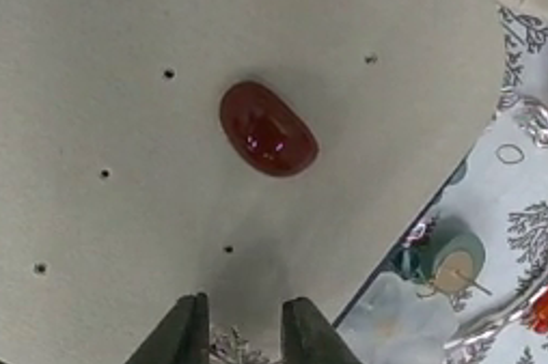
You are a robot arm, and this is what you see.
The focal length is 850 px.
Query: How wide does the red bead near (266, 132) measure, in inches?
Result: about 0.4 inches
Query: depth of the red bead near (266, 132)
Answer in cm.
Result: about 13.7 centimetres
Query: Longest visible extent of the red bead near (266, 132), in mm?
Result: about 18 millimetres
